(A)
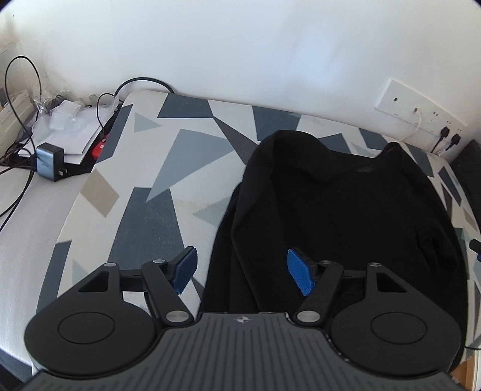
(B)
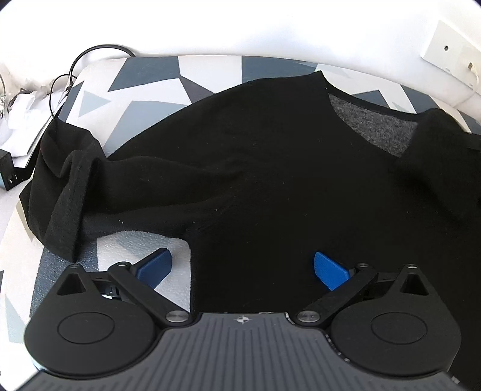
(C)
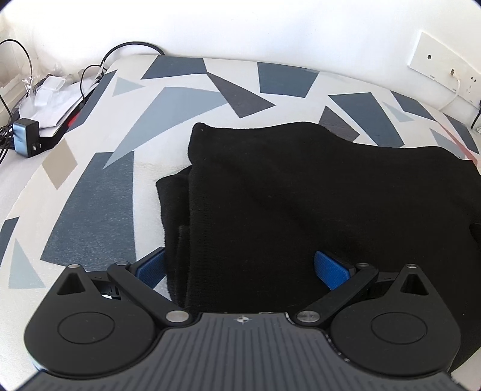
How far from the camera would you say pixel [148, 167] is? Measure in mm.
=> That's 200 mm.
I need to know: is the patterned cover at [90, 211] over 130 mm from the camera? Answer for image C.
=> Yes
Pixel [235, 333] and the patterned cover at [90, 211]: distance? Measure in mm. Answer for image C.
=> Around 182 mm.
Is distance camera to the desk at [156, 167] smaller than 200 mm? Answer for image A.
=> No
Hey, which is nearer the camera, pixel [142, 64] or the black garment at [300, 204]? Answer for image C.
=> The black garment at [300, 204], I think.
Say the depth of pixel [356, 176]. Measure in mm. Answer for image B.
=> Depth: 177 mm.
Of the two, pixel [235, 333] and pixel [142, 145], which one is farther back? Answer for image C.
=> That would be pixel [142, 145].
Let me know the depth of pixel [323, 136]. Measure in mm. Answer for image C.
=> Roughly 210 mm.
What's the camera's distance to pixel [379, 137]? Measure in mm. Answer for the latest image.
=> That's 244 mm.
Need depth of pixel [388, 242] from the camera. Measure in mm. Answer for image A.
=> It's 287 mm away.
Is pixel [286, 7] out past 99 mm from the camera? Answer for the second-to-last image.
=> Yes
